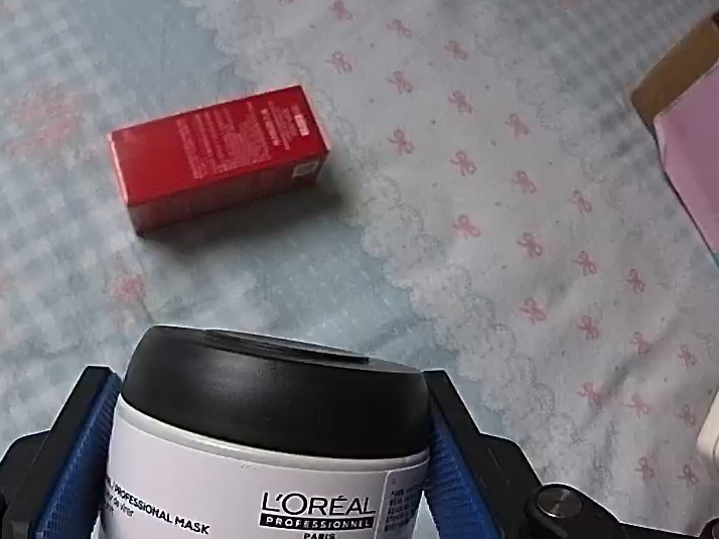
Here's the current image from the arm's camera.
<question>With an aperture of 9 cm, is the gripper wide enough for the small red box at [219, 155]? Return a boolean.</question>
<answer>True</answer>
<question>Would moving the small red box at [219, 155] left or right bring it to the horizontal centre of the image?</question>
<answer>right</answer>
